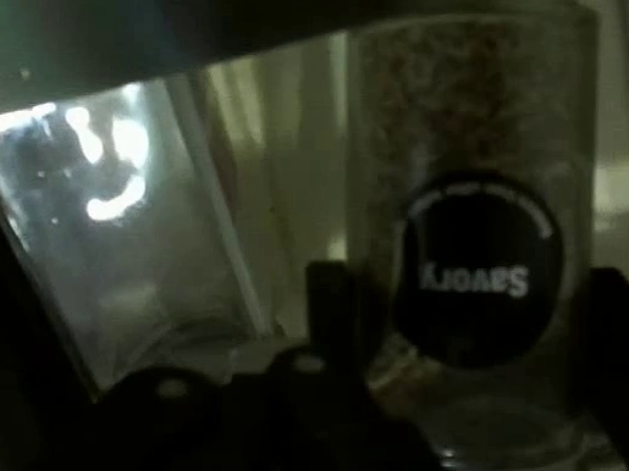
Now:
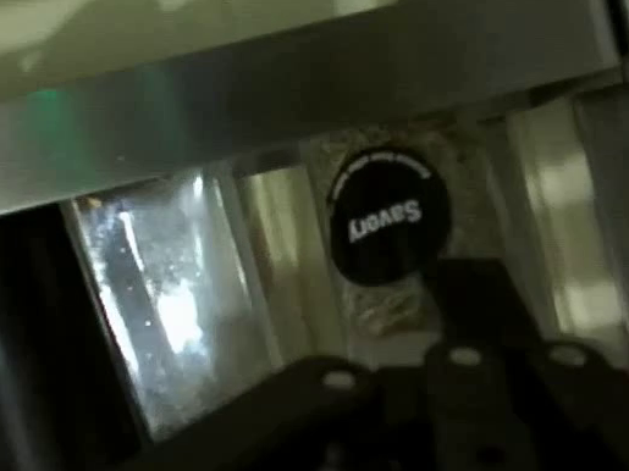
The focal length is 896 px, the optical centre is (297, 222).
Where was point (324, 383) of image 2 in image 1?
on the gripper
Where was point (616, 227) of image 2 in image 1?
out of view
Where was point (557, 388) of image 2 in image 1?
on the gripper
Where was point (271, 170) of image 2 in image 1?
hidden
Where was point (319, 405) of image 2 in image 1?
on the gripper
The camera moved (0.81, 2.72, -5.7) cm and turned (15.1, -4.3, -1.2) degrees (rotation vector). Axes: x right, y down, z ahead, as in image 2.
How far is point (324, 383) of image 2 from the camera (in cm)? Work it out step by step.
In image 1: it moves with the camera, so can't triangulate
Depth ≈ 11.7 cm
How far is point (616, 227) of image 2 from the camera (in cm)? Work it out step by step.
In image 1: out of view, so can't triangulate
Depth ≈ 27.5 cm
